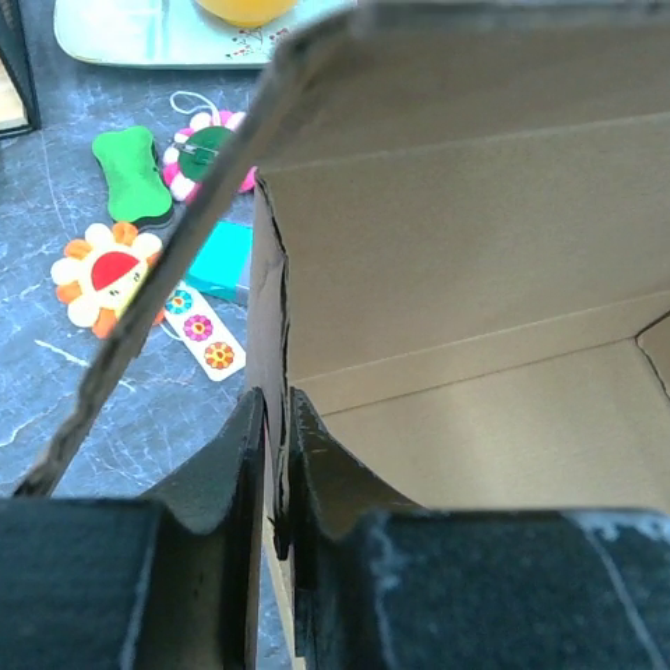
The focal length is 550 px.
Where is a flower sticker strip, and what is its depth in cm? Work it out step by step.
Location: (214, 348)
Endpoints: (186, 344), (218, 320)
Size in pixels = √((218 − 186)² + (344 − 320)²) = 40 px
Physical size ≈ 2.4 cm
Depth = focal length × physical size ÷ size in pixels = 550 × 2.4 ÷ 40 = 33.0 cm
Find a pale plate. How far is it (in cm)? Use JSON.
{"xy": [130, 34], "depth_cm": 40.0}
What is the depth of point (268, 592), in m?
0.276
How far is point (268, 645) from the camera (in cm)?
26.6
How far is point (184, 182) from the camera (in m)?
0.351
